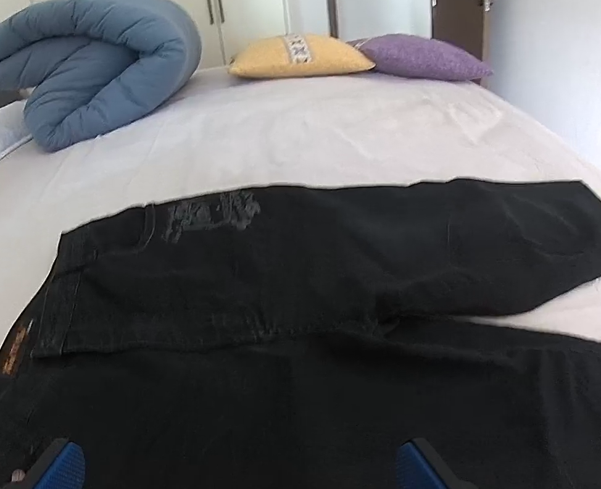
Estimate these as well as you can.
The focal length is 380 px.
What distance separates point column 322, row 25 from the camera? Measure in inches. 88.7 inches
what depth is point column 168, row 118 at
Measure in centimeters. 74.1 centimeters
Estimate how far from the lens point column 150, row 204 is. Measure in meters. 0.412 meters
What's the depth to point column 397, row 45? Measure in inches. 37.6 inches
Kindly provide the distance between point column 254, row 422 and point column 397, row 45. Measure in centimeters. 105.5 centimeters
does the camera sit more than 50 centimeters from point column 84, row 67 yes
